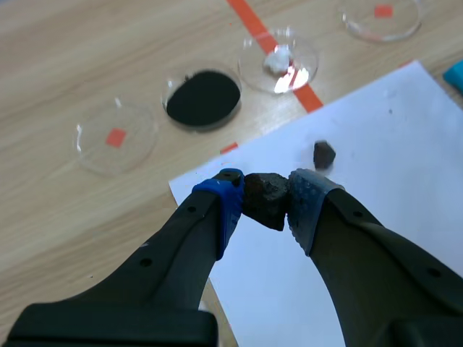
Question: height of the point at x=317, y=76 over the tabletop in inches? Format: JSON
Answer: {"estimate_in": 0.0}

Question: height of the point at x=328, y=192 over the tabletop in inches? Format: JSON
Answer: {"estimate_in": 5.8}

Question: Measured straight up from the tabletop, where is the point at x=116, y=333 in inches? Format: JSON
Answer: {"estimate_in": 8.2}

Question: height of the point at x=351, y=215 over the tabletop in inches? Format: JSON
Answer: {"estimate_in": 6.2}

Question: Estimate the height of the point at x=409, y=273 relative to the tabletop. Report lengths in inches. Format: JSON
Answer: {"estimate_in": 7.0}

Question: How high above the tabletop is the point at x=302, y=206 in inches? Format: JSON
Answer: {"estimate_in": 5.0}

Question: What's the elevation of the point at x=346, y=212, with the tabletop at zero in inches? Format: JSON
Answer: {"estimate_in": 6.1}

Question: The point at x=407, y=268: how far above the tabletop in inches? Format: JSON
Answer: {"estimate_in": 7.0}

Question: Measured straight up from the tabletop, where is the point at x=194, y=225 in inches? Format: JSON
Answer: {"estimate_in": 6.5}

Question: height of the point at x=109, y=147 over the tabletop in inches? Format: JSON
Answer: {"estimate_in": 0.0}

